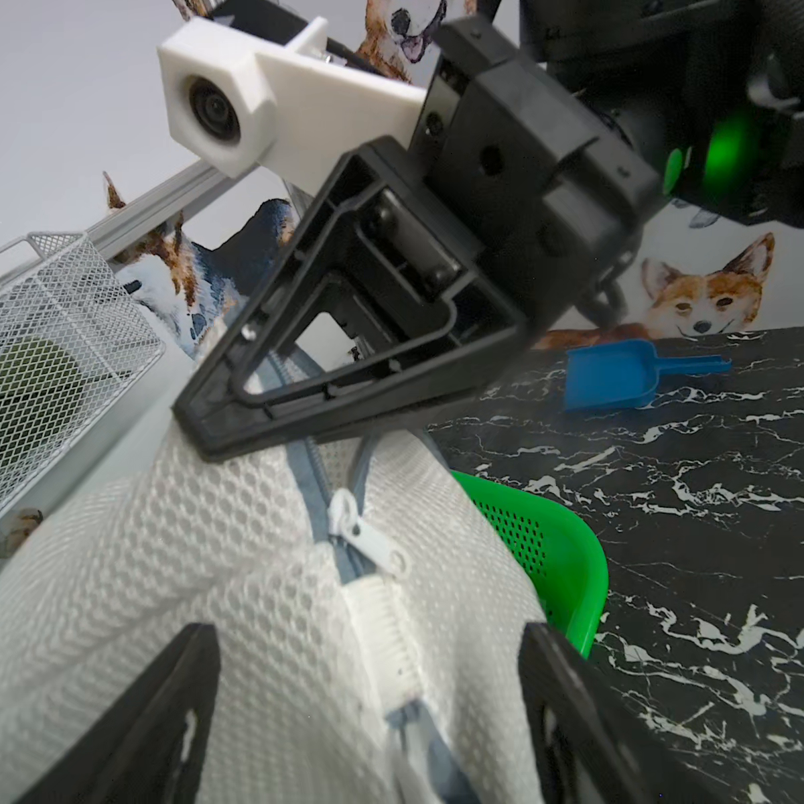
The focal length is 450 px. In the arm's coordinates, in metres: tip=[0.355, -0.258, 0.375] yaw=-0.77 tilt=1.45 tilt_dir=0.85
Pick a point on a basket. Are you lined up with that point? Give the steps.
Basket: pixel (553, 543)
Going straight down, the gripper lands at: (371, 647)
Error right in the image ≈ 0.066 m
Error up in the image ≈ 0.217 m
Image right, in the arm's axes = (cos(yaw), sin(yaw)) = (cos(-0.77), sin(-0.77)) = (0.718, -0.696)
Image up, in the arm's axes = (-sin(yaw), cos(yaw)) = (0.696, 0.718)
Move = error right × image right + error up × image up = 0.066 × (0.718, -0.696) + 0.217 × (0.696, 0.718) = (0.198, 0.110) m
New position = tip + move = (0.355, -0.258) + (0.198, 0.110) = (0.553, -0.148) m
Length of the move = √(0.198² + 0.110²) = 0.227 m
Lined up (within 0.02 m)? 0.227 ≥ 0.02, so no
